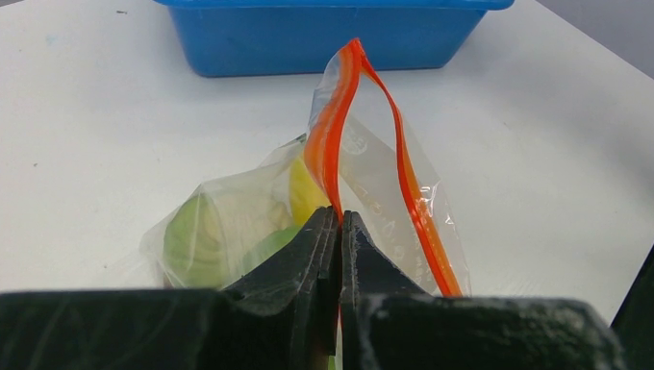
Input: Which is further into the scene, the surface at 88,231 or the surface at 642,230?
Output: The surface at 642,230
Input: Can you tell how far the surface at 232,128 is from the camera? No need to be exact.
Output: ~0.44 m
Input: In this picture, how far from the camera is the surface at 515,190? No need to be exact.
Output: ~0.46 m
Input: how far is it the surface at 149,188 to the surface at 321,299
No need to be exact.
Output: ~0.34 m
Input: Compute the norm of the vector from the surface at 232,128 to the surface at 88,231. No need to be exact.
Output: ~0.16 m
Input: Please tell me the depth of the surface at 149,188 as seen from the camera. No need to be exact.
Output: ~0.39 m
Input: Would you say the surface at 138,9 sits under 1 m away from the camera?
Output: Yes
